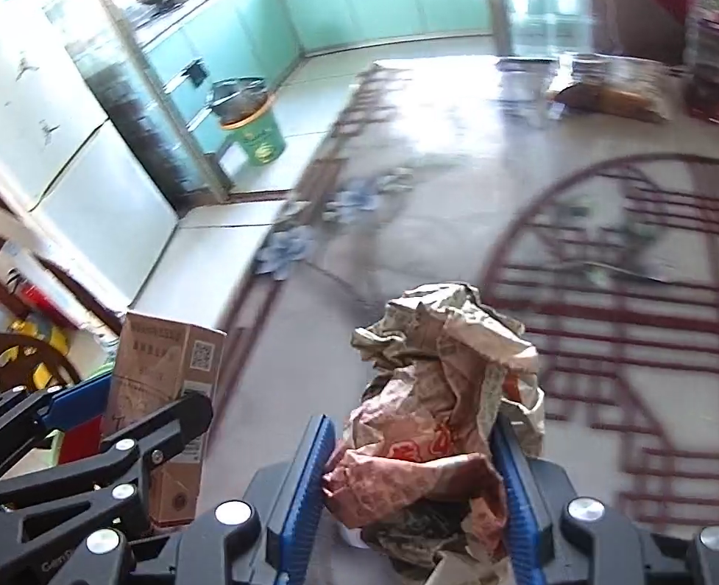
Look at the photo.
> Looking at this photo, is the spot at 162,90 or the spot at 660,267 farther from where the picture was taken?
The spot at 162,90
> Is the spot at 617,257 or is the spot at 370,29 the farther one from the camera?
The spot at 370,29
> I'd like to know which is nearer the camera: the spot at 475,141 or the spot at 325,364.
The spot at 325,364
